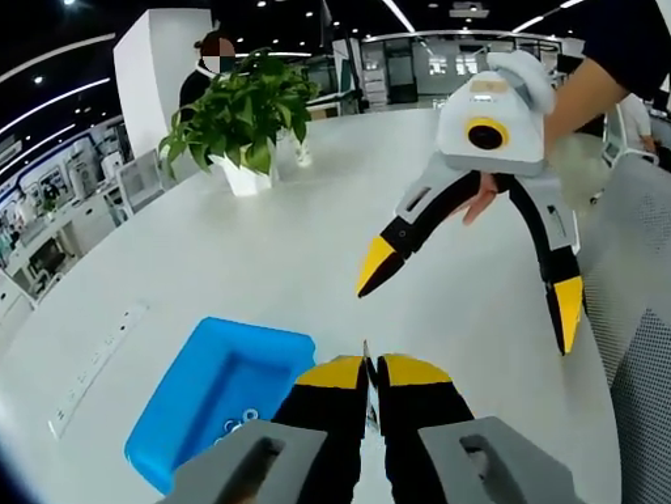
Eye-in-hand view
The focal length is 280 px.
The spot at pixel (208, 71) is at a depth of one thousand one hundred fifty-three millimetres.
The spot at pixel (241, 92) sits four hundred seventy-three millimetres from the camera.
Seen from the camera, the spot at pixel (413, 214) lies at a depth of two hundred five millimetres.
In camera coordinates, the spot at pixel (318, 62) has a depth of four thousand six hundred fifty-three millimetres.
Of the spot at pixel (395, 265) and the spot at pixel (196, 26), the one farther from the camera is the spot at pixel (196, 26).
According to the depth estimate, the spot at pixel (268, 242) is four hundred forty-five millimetres from the camera.
